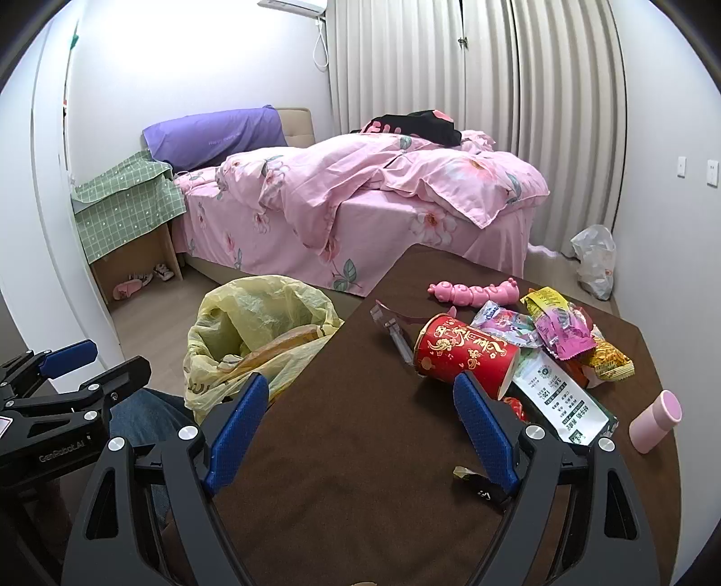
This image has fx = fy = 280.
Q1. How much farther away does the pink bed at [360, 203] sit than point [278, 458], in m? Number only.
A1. 0.441

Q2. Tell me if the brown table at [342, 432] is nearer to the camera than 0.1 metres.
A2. no

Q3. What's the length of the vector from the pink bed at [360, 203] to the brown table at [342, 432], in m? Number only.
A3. 0.545

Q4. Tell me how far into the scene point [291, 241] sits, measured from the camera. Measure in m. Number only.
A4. 0.834

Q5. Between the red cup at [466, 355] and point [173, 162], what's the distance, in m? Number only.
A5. 1.958

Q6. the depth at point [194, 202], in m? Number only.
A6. 1.186

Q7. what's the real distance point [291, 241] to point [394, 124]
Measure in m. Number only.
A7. 0.505

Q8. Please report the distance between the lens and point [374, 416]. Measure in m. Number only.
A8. 0.237

